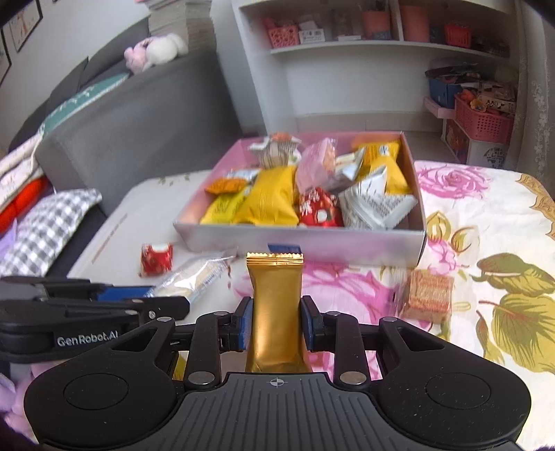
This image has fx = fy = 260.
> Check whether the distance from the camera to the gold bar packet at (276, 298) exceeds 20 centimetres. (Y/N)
N
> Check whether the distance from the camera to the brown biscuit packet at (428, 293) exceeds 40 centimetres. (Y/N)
N
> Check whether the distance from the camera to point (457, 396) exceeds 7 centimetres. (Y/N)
N
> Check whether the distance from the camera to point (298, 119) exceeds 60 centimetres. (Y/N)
Y
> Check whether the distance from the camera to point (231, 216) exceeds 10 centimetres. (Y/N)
Y
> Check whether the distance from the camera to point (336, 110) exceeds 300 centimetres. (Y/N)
N
